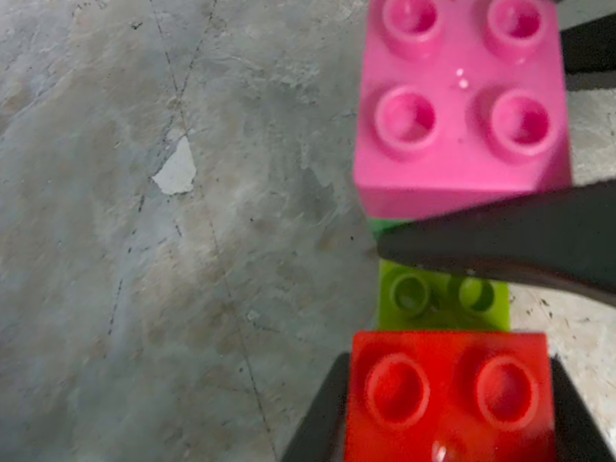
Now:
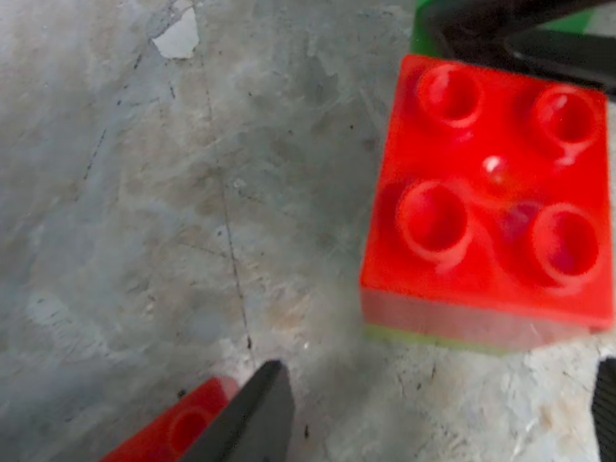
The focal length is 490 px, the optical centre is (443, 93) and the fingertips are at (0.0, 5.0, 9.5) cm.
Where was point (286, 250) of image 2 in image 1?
[305, 377]
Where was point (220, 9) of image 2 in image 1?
[211, 133]
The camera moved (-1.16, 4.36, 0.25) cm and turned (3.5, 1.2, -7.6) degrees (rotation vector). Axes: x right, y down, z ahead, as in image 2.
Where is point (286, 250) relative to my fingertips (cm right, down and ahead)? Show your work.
In image 1: (305, 377)
Lens distortion: small
Without the rotation = (305, 377) rotated by (-3.5, -1.2, 7.6) degrees = (248, 398)
Disparity in y = 398 - 250 = 148 px
Pixels from centre = 398 - 93 = 305 px
Depth = (focal length · move down - pixels from centre · move ahead) / disparity = (490 · 4.36 - 305 · 0.25) / 148 = (2136.4 - 76.25) / 148 = 2060.15 / 148 = 13.9 cm
Right of the camera ≈ -4.4 cm
Down from the camera ≈ 4.2 cm
From the fingertips = (right, down, depth) - fingertips = (-4.4, 4.2, 13.9) - (0.0, 5.0, 9.5) = (-4.4, -0.8, 4.4) cm
Would closing now pinch that exact spot? no
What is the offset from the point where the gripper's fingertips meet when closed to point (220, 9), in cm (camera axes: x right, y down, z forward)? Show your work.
In image 1: (211, 133)
Lens distortion: small
Without the rotation = (211, 133) rotated by (-3.5, -1.2, 7.6) degrees = (192, 131)
Disparity in y = 131 - 9 = 122 px
Pixels from centre = 131 - 93 = 38 px
Depth = (focal length · move down - pixels from centre · move ahead) / disparity = (490 · 4.36 - 38 · 0.25) / 122 = (2136.4 - 9.5) / 122 = 2126.9 / 122 = 17.4 cm
Right of the camera ≈ -8.0 cm
Down from the camera ≈ -2.8 cm
From the fingertips = (right, down, depth) - fingertips = (-8.0, -2.8, 17.4) - (0.0, 5.0, 9.5) = (-8.0, -7.8, 7.9) cm
Would closing now pinch that exact spot? no
